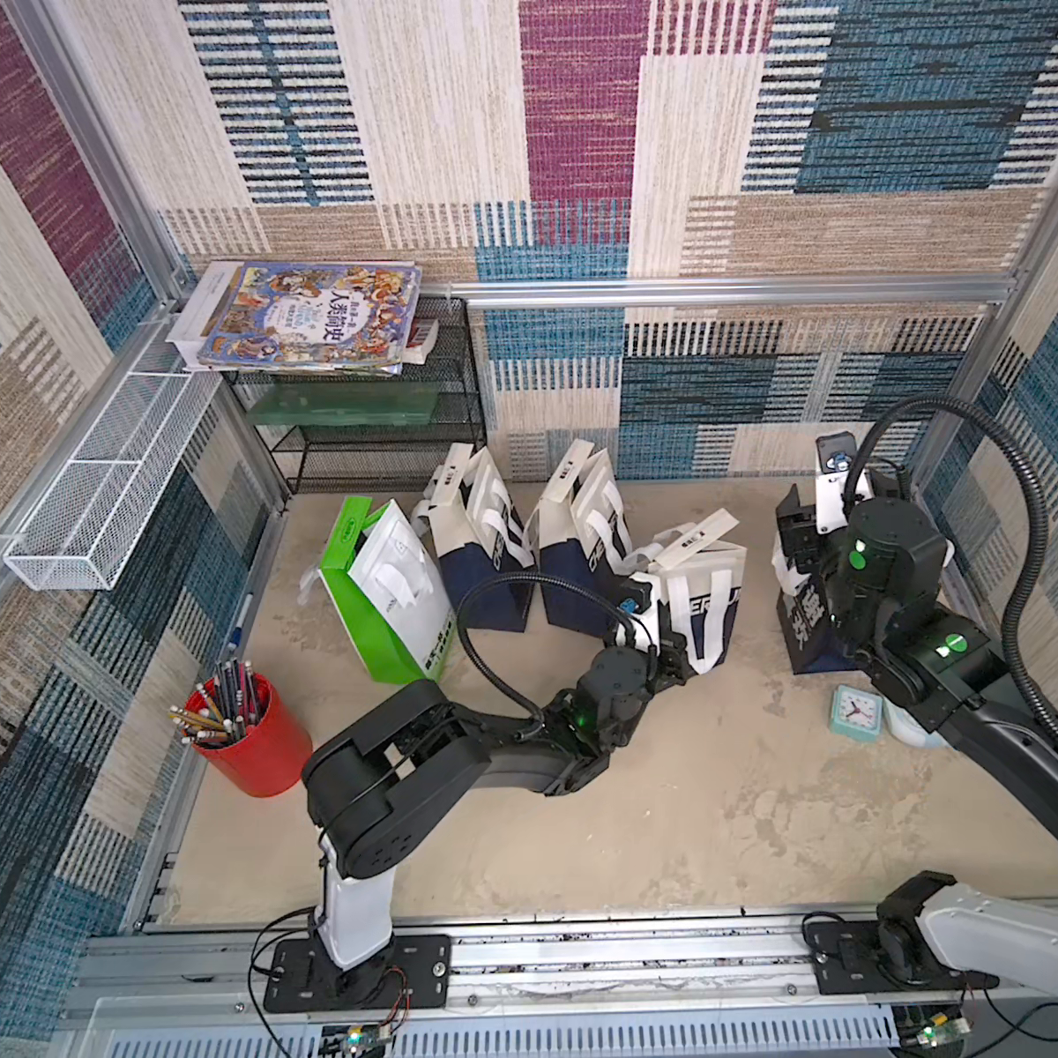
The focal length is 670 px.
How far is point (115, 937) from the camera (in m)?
0.818
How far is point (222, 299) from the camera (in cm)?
84.1
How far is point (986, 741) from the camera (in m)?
0.477
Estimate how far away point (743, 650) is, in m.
1.025
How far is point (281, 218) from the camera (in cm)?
88.3
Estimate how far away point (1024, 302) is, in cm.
96.9
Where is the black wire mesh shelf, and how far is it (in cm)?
(320, 458), 121.6 cm
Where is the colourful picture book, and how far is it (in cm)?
(308, 315), 81.7 cm
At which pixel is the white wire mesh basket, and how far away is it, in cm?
(85, 528), 72.0 cm
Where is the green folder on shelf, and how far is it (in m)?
(292, 403), 1.002 m
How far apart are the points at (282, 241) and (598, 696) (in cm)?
74.0
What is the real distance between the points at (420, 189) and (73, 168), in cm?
39.5
